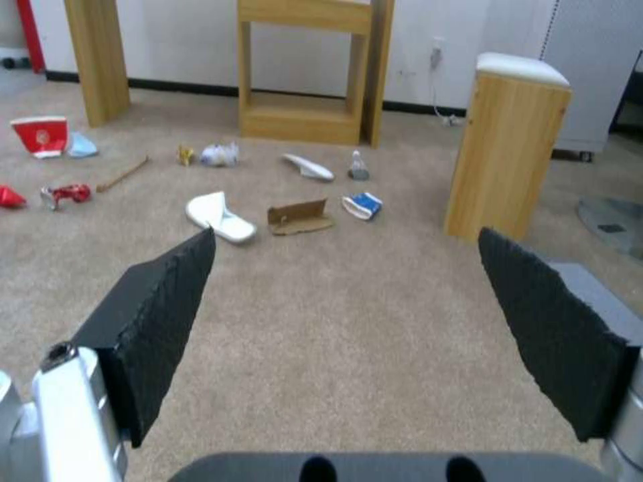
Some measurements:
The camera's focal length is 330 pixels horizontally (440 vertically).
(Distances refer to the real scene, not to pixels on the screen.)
Q: Judging from the image, how far is point x=428, y=193 from point x=360, y=175?
A: 0.28 metres.
Q: Let me know the depth of point x=475, y=310.
A: 0.82 metres.
Q: Point x=428, y=193 — depth?
A: 1.30 metres.
Q: From the camera, how far is point x=113, y=156?
A: 1.28 metres.
Q: Find the distance between point x=360, y=175 and the camera.
A: 1.32 metres.
Q: I'd like the distance from the camera to point x=488, y=23.
A: 2.05 metres.
Q: Please estimate how far point x=475, y=310 lies from point x=488, y=23.
A: 1.85 metres.
